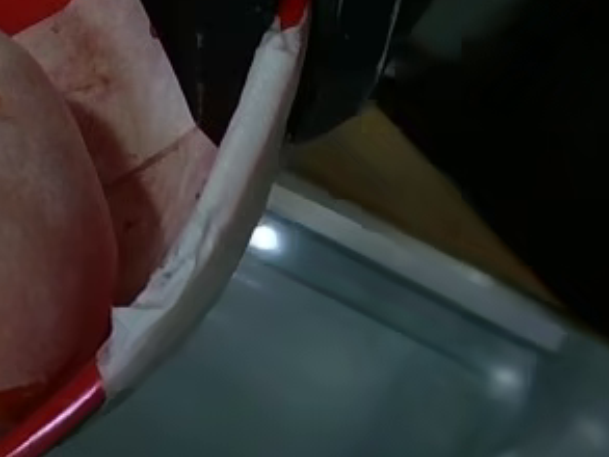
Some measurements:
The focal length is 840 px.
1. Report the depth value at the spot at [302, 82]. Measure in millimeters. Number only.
77
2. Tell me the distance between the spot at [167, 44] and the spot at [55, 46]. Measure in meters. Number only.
0.07
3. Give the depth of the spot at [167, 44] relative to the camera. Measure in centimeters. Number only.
7
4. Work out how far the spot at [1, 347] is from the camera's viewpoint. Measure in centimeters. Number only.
9
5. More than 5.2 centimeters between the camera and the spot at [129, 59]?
yes
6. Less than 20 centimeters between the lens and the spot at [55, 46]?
yes
